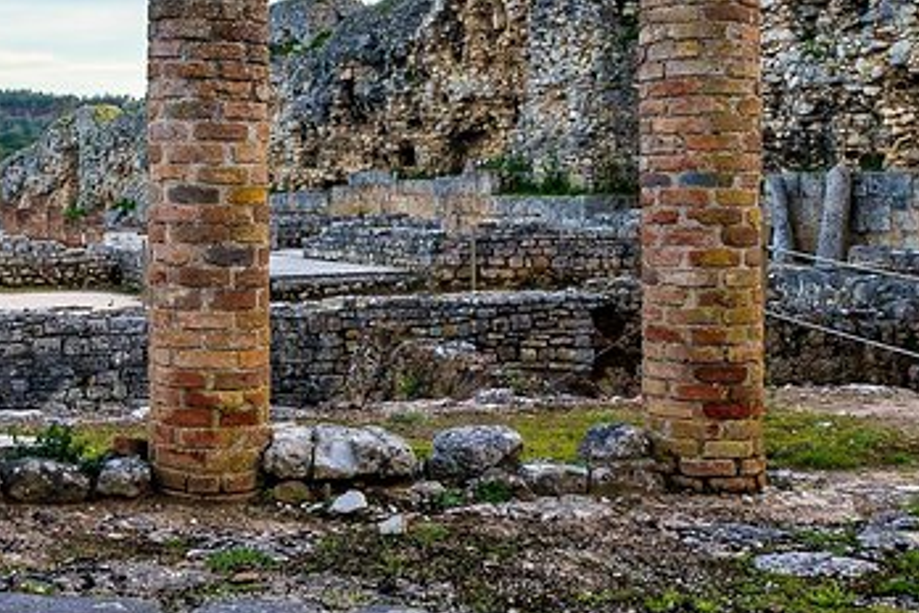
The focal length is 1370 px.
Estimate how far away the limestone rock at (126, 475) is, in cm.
683.6
